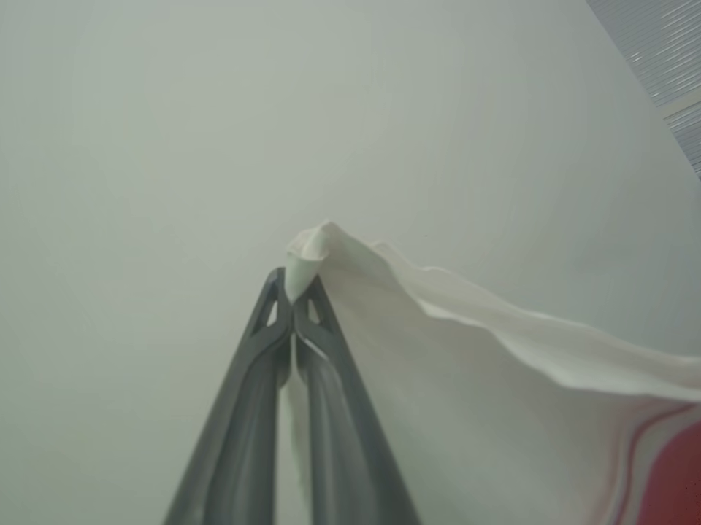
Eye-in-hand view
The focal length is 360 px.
<question>Estimate depth: the spot at (x=255, y=54). In meters, please. Number only.</question>
<answer>0.485</answer>
<question>Assess if the spot at (x=128, y=68) is at a larger distance from the camera than the spot at (x=299, y=24).</question>
<answer>No</answer>
<question>distance from camera to the spot at (x=209, y=62) (meters)? Number only.</question>
<answer>0.464</answer>
<question>What's the distance to the spot at (x=188, y=89) from the camera position (meters)? Number only.</question>
<answer>0.458</answer>
<question>Can you tell how far the spot at (x=183, y=29) is from the camera (meters)? Number only.</question>
<answer>0.454</answer>
